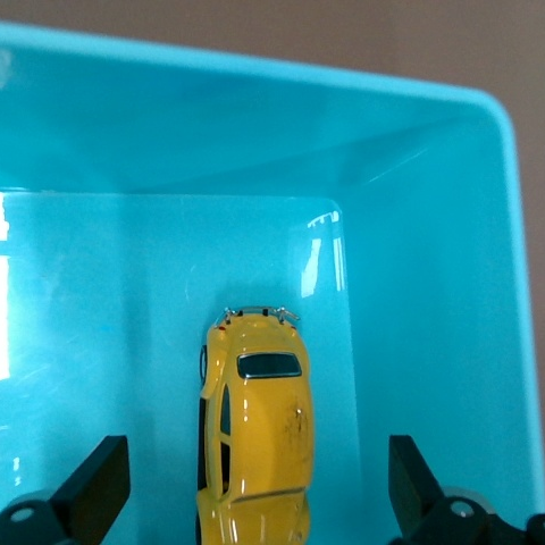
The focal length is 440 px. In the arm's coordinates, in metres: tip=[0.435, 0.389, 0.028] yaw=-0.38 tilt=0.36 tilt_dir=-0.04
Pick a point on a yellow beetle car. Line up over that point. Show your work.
Yellow beetle car: at (257, 414)
Spot straight below the gripper: (259, 443)
Error right in the picture ≈ -0.002 m
Error up in the picture ≈ 0.012 m
Picture right, in the arm's axes = (cos(yaw), sin(yaw)) = (cos(-0.38), sin(-0.38)) = (0.929, -0.371)
Picture up, in the arm's axes = (-sin(yaw), cos(yaw)) = (0.371, 0.929)
Move = error right × picture right + error up × picture up = -0.002 × (0.929, -0.371) + 0.012 × (0.371, 0.929) = (0.003, 0.012) m
New position = tip + move = (0.435, 0.389) + (0.003, 0.012) = (0.438, 0.401) m
Length of the move = √(0.003² + 0.012²) = 0.012 m
Lined up before moving (within 0.02 m)? 0.012 < 0.02, so yes
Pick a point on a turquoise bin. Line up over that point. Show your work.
Turquoise bin: at (120, 190)
Spot straight below the gripper: (259, 443)
Error right in the picture ≈ -0.049 m
Error up in the picture ≈ 0.100 m
Picture right, in the arm's axes = (cos(yaw), sin(yaw)) = (cos(-0.38), sin(-0.38)) = (0.929, -0.371)
Picture up, in the arm's axes = (-sin(yaw), cos(yaw)) = (0.371, 0.929)
Move = error right × picture right + error up × picture up = -0.049 × (0.929, -0.371) + 0.100 × (0.371, 0.929) = (-0.008, 0.111) m
New position = tip + move = (0.435, 0.389) + (-0.008, 0.111) = (0.427, 0.500) m
Length of the move = √((-0.008)² + 0.111²) = 0.111 m
Lined up before moving (within 0.02 m)? 0.111 ≥ 0.02, so no
